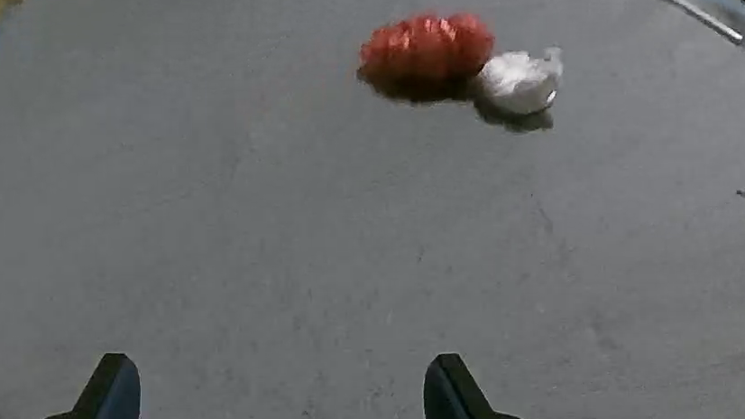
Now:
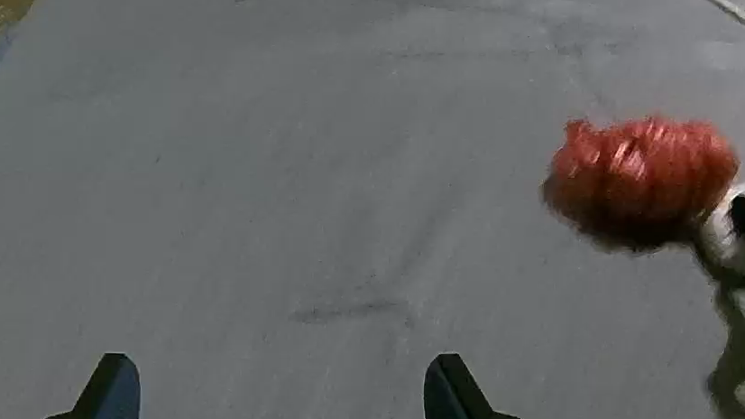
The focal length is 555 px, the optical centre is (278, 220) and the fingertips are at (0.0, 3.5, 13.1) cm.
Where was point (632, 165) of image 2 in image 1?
[401, 41]
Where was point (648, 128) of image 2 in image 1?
[419, 20]
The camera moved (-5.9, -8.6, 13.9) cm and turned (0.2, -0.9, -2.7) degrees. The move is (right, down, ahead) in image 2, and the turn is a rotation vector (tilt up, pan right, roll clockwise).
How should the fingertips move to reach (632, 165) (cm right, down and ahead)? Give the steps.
Match in image 1: (401, 41)
Lens distortion: too large to triangulate
Depth: about 20.0 cm
Right of the camera: about 15.0 cm
Down from the camera: about -2.3 cm
Offset = (right, down, depth) - fingertips = (15.0, -2.3, 20.0) - (0.0, 3.5, 13.1) = (15.0, -5.8, 6.9) cm
Between the fingers? no
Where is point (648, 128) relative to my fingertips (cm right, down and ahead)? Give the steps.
Match in image 1: (419, 20)
Lens distortion: too large to triangulate
Depth: about 20.1 cm
Right of the camera: about 16.1 cm
Down from the camera: about -4.0 cm
Offset = (right, down, depth) - fingertips = (16.1, -4.0, 20.1) - (0.0, 3.5, 13.1) = (16.1, -7.5, 7.0) cm
Between the fingers? no
